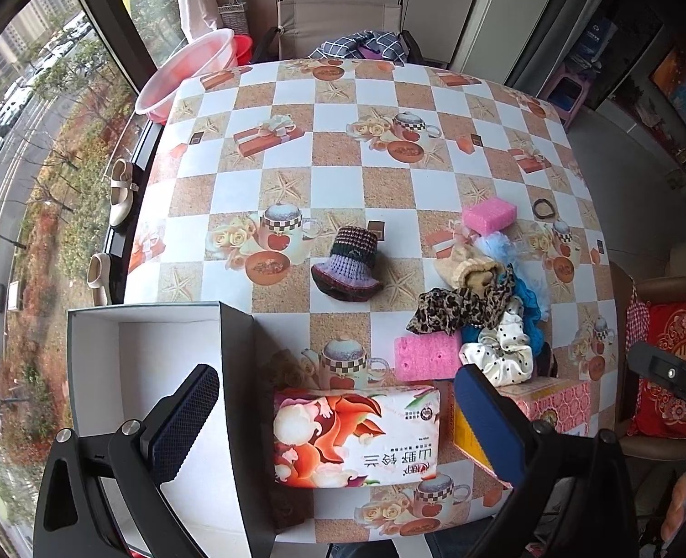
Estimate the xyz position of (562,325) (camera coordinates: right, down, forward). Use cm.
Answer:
(34.7, 6.9, 33.9)

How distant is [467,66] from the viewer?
954mm

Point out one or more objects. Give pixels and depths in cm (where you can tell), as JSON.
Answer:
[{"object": "flowered tissue pack", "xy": [355, 432], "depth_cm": 21.7}, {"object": "pink basin", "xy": [187, 70], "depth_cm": 68.9}, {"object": "pink sponge", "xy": [427, 356], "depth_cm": 27.4}, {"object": "knitted bootie", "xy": [349, 267], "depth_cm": 28.6}, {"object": "leopard scrunchie", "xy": [457, 305]}, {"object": "checked tablecloth", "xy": [388, 111], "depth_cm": 40.8}]

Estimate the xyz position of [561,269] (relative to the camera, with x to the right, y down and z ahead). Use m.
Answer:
(0.367, -0.019, 0.366)

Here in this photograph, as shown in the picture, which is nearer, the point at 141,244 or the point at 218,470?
the point at 218,470

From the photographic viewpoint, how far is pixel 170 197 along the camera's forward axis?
1.071 ft

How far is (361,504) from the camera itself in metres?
0.246

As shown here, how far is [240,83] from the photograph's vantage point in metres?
0.394

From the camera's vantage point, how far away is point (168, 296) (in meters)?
0.292

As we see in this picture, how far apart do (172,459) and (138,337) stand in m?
0.281

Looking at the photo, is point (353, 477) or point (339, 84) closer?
point (353, 477)

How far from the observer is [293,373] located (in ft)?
0.939

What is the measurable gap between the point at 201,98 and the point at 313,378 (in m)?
0.493

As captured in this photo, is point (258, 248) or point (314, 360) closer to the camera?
point (314, 360)

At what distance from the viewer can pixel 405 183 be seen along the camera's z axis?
0.370m

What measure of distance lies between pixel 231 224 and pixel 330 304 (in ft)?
0.519

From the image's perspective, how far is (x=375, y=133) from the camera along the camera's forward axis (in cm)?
39.1

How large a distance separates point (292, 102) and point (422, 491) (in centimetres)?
58.9
